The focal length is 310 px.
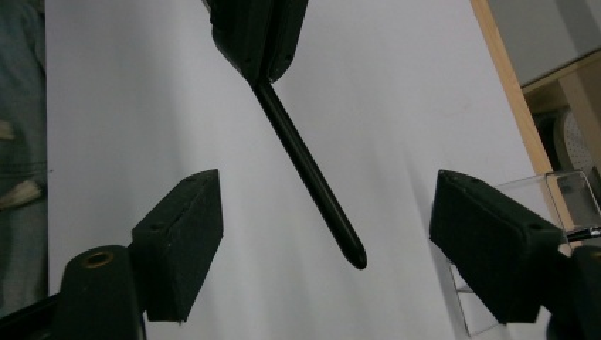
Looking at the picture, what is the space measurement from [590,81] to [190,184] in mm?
1559

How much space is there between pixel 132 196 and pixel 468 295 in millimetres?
283

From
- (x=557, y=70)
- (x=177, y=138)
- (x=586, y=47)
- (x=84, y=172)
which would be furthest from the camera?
(x=557, y=70)

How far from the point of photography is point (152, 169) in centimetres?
20.0

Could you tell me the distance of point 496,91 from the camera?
1.362ft

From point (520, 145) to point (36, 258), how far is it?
49.9 cm

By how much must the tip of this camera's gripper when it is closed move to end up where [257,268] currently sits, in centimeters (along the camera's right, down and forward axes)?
(-3.8, 6.1, 9.8)

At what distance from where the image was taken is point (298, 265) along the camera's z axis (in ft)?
0.734

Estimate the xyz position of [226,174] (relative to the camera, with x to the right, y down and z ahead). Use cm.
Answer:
(-5.3, 0.4, 22.0)

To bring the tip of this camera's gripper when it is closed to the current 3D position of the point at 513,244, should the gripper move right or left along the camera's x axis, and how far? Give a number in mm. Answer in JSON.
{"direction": "right", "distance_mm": 38}

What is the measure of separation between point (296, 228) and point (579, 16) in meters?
1.485

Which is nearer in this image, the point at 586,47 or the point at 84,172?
the point at 84,172

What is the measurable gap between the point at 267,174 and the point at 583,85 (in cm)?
146.2

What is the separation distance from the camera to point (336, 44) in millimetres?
308

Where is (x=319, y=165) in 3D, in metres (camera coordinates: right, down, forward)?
(0.016, -0.004, 0.257)

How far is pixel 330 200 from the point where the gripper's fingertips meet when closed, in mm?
5

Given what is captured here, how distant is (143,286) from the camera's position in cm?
6.8

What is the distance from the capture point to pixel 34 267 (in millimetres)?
166

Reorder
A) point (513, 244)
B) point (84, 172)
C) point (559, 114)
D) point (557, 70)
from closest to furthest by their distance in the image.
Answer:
point (513, 244), point (84, 172), point (557, 70), point (559, 114)

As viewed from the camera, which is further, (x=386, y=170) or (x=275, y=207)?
(x=386, y=170)

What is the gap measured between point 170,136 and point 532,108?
1.893m

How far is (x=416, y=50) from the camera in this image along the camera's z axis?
36.3 centimetres

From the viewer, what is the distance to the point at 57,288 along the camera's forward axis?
16.2 cm

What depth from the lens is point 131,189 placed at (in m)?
0.191

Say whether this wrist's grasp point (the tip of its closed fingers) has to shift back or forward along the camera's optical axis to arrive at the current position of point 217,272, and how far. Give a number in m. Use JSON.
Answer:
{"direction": "forward", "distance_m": 0.086}

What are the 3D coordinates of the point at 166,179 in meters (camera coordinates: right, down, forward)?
(-0.087, 0.006, 0.202)
